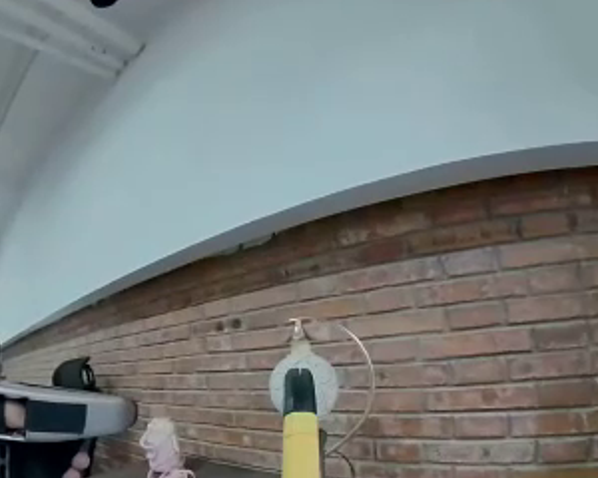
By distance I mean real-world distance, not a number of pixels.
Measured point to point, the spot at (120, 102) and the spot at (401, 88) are 1477 mm apart.
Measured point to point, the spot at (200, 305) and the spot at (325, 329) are 472 mm apart.
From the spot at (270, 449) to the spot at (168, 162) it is 998 mm.
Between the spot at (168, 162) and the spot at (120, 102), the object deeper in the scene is the spot at (120, 102).
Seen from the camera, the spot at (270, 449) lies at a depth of 687 mm.
